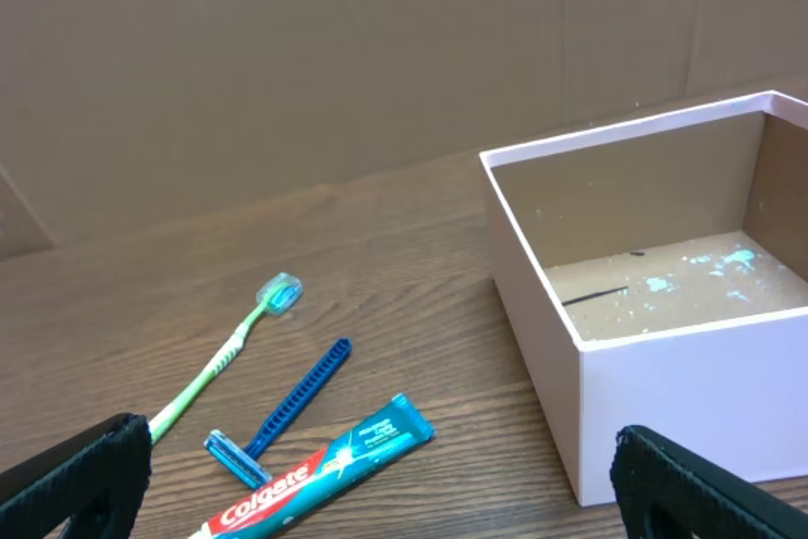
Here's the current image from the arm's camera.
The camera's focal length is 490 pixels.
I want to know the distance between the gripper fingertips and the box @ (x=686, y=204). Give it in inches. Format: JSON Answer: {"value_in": 13.3}
